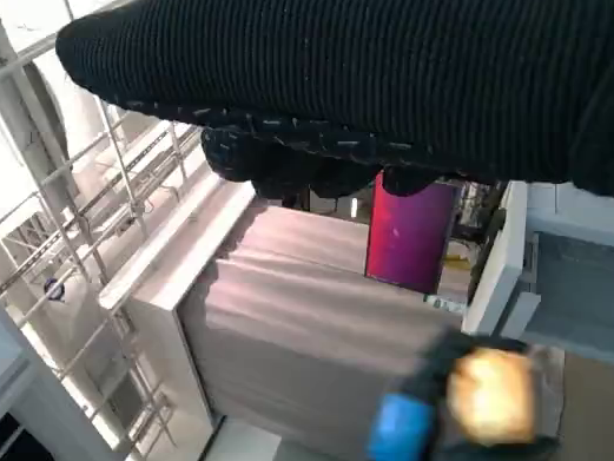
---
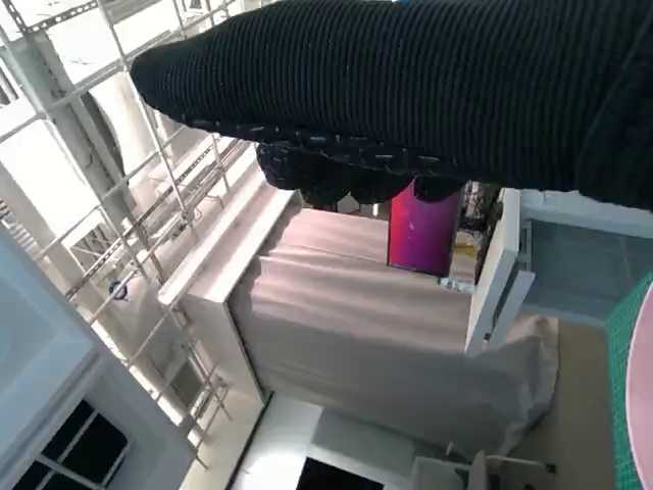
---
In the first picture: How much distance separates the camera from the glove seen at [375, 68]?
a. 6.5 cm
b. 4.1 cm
a
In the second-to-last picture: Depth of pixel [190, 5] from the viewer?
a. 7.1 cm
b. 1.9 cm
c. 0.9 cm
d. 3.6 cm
a
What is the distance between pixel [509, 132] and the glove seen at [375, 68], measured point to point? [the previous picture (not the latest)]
1.9 cm
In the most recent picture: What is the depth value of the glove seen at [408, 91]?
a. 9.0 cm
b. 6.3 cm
b
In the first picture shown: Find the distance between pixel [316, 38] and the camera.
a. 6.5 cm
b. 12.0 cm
a
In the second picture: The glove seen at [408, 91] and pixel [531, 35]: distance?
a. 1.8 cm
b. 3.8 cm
a
